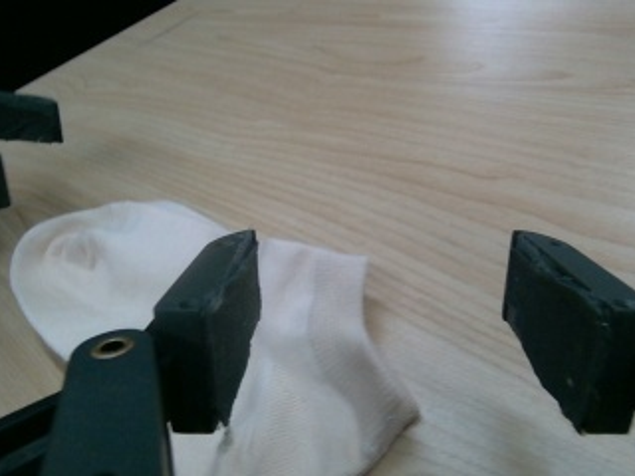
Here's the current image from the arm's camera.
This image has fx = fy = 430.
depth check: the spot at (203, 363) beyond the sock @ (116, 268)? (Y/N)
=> N
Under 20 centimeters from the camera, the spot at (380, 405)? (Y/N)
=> Y
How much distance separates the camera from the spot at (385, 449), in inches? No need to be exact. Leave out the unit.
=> 5
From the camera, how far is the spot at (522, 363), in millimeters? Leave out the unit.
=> 132
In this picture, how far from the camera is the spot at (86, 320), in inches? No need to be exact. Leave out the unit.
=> 7
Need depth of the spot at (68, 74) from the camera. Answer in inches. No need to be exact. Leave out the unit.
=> 17
